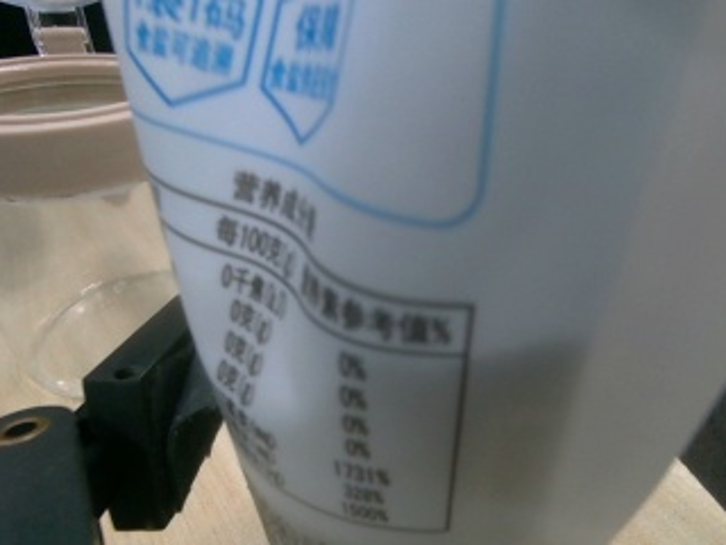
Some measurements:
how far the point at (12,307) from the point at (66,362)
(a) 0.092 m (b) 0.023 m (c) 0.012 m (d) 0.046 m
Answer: b
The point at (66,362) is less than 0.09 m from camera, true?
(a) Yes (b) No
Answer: b
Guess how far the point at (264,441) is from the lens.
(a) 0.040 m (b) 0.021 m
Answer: a
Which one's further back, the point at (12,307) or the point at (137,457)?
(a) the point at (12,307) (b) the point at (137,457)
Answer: a
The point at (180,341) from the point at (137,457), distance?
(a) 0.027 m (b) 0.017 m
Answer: b
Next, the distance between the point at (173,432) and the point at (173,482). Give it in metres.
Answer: 0.007 m.
